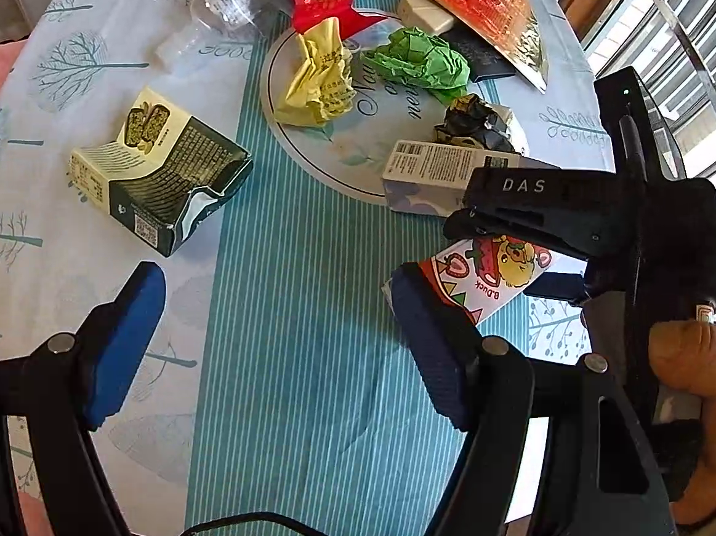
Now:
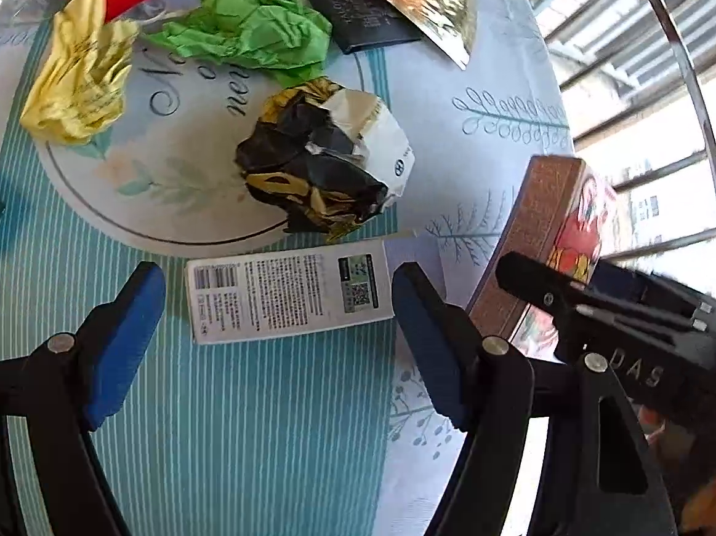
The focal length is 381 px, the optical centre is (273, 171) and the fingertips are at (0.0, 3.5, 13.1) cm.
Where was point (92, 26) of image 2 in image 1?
[336, 45]
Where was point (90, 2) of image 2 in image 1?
[332, 29]
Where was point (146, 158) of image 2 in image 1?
[361, 141]
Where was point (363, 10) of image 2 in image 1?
[480, 53]
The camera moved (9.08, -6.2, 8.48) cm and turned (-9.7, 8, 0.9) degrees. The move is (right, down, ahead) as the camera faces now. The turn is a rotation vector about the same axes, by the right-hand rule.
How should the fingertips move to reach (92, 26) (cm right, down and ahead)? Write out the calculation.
Match in image 1: (336, 45)
Lens distortion: too large to triangulate
Estimated depth ~ 15.3 cm
Right of the camera ~ -8.4 cm
Down from the camera ~ -6.7 cm
From the fingertips = (right, down, depth) - fingertips = (-8.4, -6.7, 15.3) - (0.0, 3.5, 13.1) = (-8.4, -10.2, 2.2) cm
If I closed now, would that point be between the fingertips? no
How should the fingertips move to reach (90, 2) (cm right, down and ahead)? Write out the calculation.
Match in image 1: (332, 29)
Lens distortion: too large to triangulate
Estimated depth ~ 15.1 cm
Right of the camera ~ -8.6 cm
Down from the camera ~ -7.9 cm
From the fingertips = (right, down, depth) - fingertips = (-8.6, -7.9, 15.1) - (0.0, 3.5, 13.1) = (-8.6, -11.4, 2.0) cm
If I closed now, would that point be between the fingertips? no
